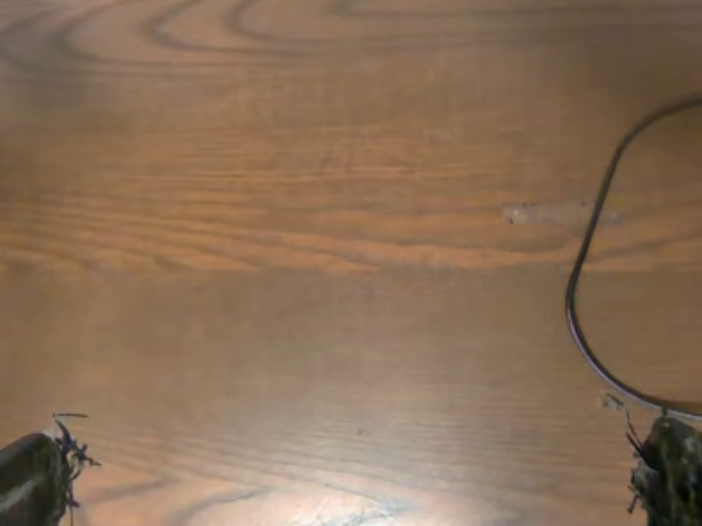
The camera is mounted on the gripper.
Find the depth of the spot at pixel [239, 251]. Give it in inches.
about 20 in
What is the depth value of the spot at pixel [446, 270], in inches?
about 18 in
Measure how far the spot at pixel [466, 274] and the spot at pixel [512, 159] are from each other. Give it in inches.
about 4 in
i need the depth for the spot at pixel [388, 167]
Give it in inches.
about 19 in
What's the spatial distance between the spot at pixel [446, 270] and the spot at pixel [359, 343], in inches?
about 4 in
